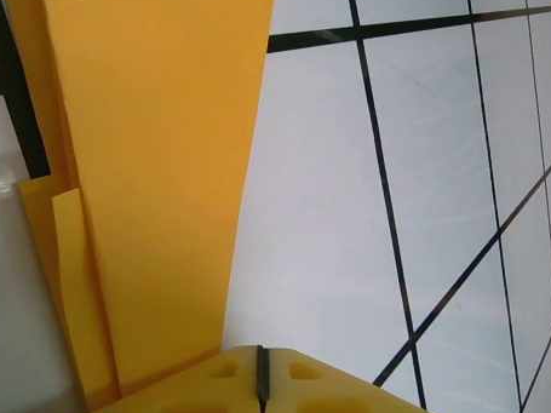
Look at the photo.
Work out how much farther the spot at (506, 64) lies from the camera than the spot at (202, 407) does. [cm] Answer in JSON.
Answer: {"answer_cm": 17.9}
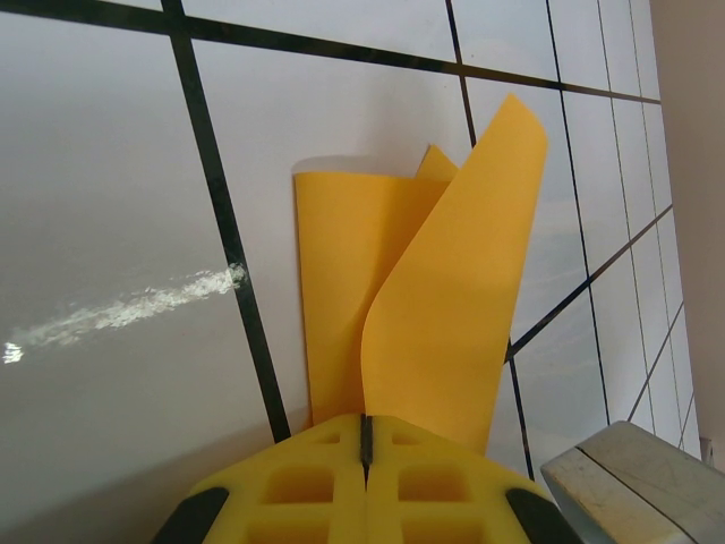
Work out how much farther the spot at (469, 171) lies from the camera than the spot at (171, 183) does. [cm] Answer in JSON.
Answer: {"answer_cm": 3.3}
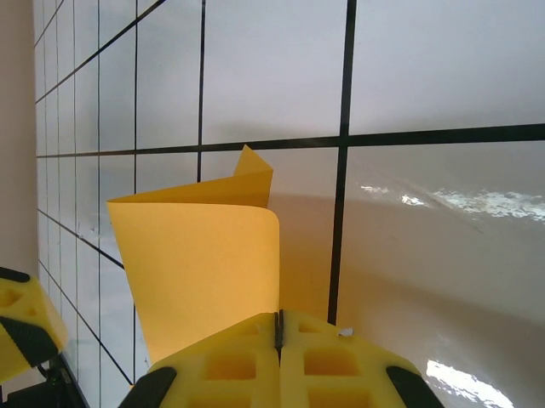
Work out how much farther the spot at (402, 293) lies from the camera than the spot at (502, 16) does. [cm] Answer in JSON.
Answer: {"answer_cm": 2.2}
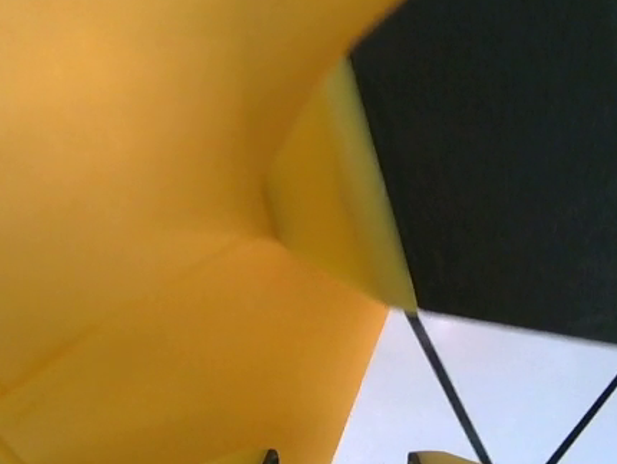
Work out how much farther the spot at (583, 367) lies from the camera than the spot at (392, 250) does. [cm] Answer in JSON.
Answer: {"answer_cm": 12.3}
